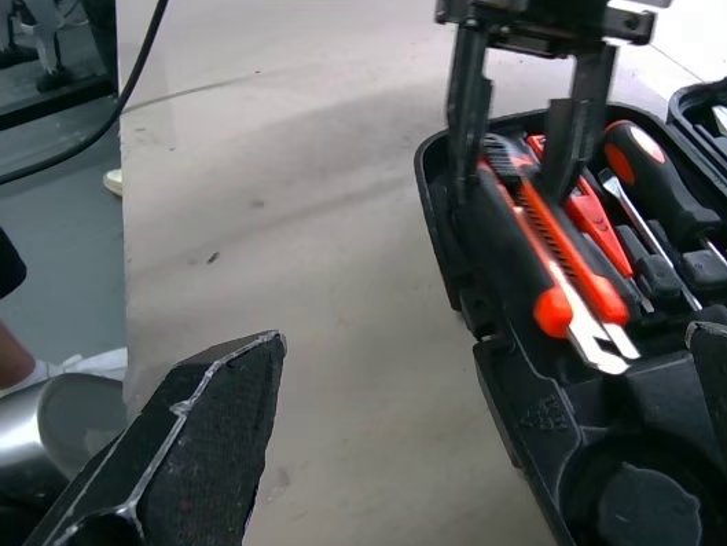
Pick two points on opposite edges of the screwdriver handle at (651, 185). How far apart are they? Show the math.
Actual size: about 2.1 cm
Edge pixels: (636, 198), (674, 167)
Size in pixels = sqrt((674 - 636)^2 + (198 - 167)^2) = 49 px
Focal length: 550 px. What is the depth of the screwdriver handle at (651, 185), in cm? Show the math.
Depth = focal length * actual size / size in pixels = 550 * 2.1 / 49 = 23.6 cm
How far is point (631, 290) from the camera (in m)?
0.21
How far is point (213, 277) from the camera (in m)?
0.26
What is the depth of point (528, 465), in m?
0.17
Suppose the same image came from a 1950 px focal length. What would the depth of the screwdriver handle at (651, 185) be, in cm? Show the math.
Depth = focal length * actual size / size in pixels = 1950 * 2.1 / 49 = 83.6 cm
